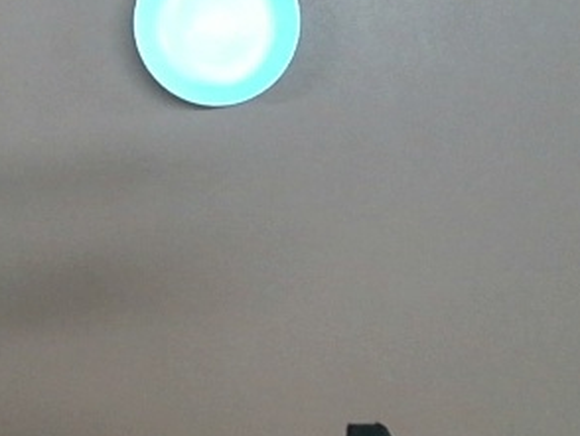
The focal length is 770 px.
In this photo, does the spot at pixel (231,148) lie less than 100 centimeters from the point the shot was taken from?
Yes
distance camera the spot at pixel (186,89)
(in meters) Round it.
0.57 meters from the camera.
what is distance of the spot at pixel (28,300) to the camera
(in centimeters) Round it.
The depth is 60 centimeters.
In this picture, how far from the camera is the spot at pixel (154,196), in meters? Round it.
I'd estimate 0.60 meters.
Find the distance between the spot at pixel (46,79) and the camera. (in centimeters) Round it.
57 centimeters, roughly.
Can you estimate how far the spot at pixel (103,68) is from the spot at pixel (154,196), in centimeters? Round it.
Approximately 11 centimeters.
